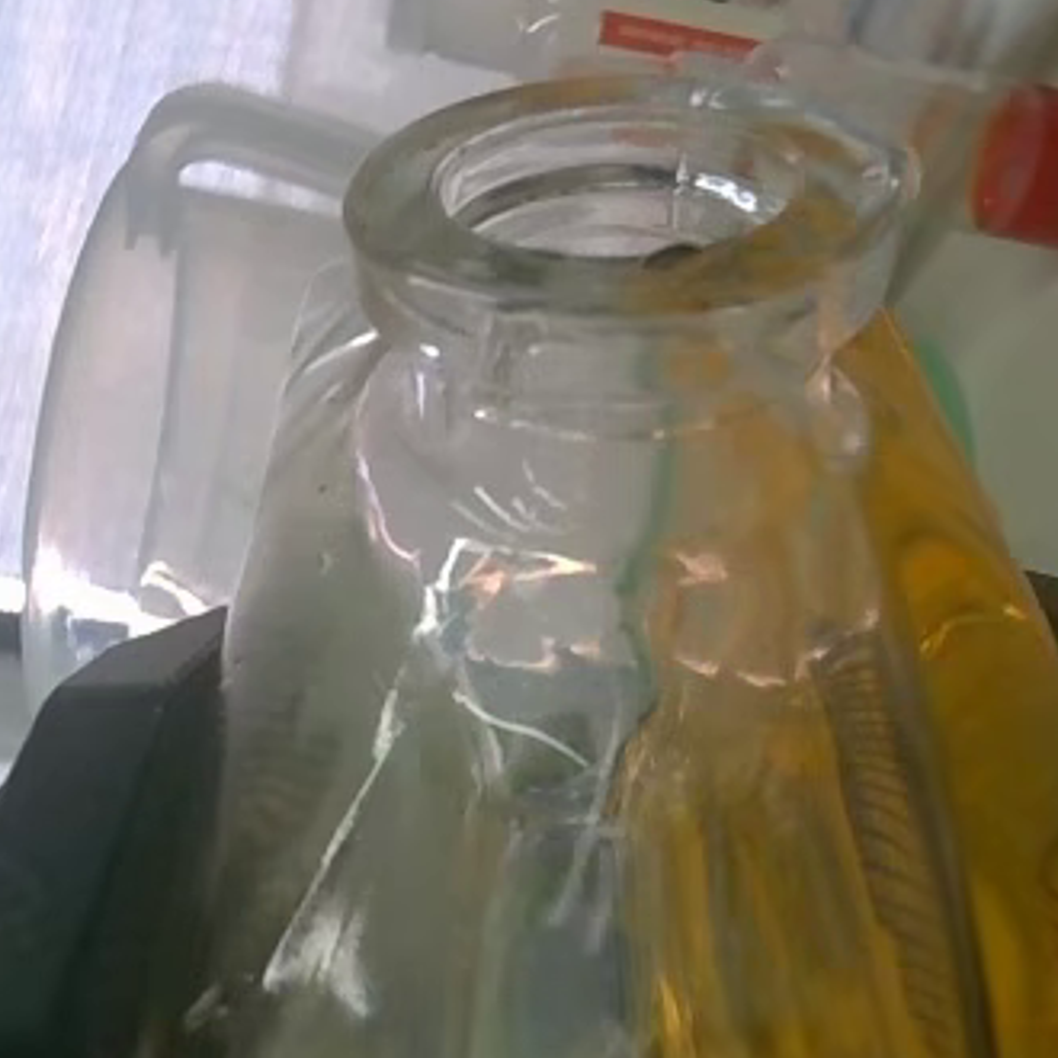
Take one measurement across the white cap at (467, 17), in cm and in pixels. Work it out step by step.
Real span ≈ 5.7 cm
Edge pixels: (393, 4), (522, 28)
Span in pixels = √((522 - 393)² + (28 - 4)²) = 131 px
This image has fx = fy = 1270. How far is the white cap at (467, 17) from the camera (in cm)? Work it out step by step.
Distance from the camera = focal length · real span / span in pixels = 1270 · 5.7 / 131 = 55.3 cm
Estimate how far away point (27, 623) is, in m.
0.355
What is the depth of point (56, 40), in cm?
76.7
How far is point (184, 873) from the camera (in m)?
0.071
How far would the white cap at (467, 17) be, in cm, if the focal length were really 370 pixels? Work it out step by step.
Distance from the camera = focal length · real span / span in pixels = 370 · 5.7 / 131 = 16.1 cm
